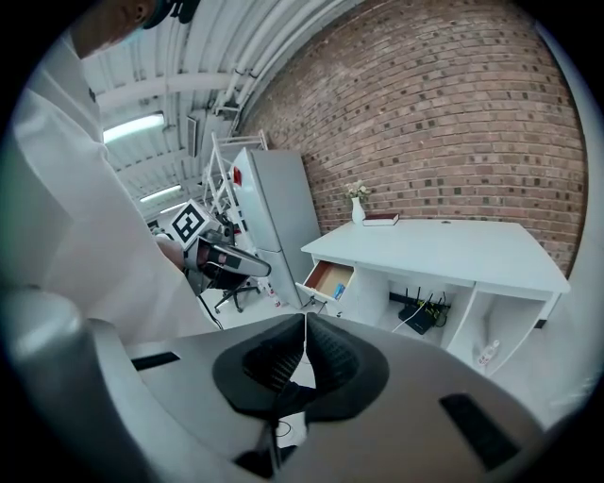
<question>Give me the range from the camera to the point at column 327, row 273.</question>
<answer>101.5cm.</answer>
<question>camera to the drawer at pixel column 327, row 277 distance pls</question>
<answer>98.2cm.</answer>
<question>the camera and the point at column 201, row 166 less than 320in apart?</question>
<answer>Yes.</answer>
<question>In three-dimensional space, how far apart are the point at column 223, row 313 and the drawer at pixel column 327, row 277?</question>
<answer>168.3cm.</answer>
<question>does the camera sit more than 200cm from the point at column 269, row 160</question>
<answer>No.</answer>
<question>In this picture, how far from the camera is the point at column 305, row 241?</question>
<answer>146.0cm.</answer>
